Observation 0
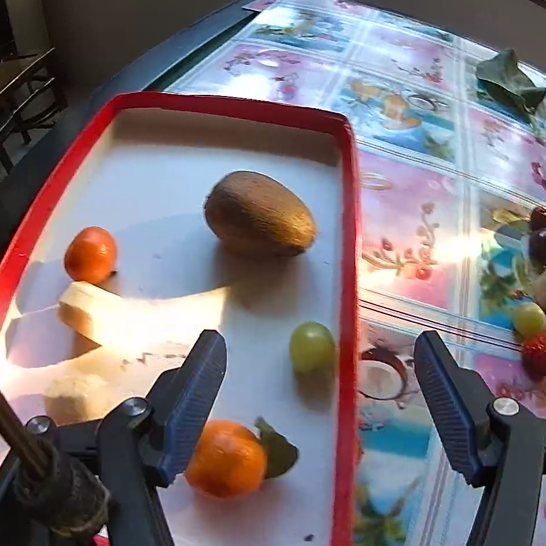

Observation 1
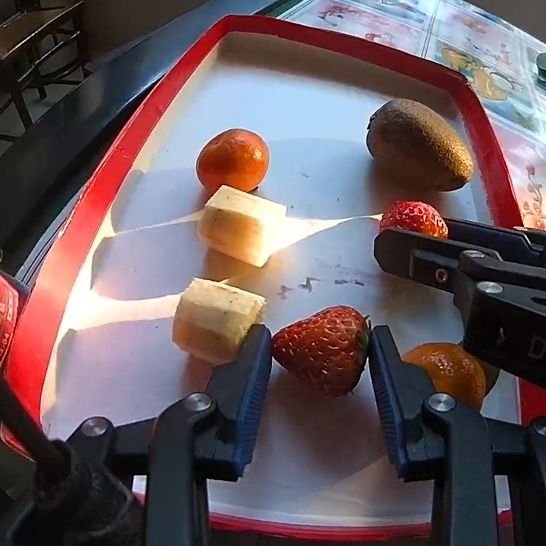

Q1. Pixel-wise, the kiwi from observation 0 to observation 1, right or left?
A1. Right.

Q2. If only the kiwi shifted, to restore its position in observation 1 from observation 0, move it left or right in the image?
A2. Right.

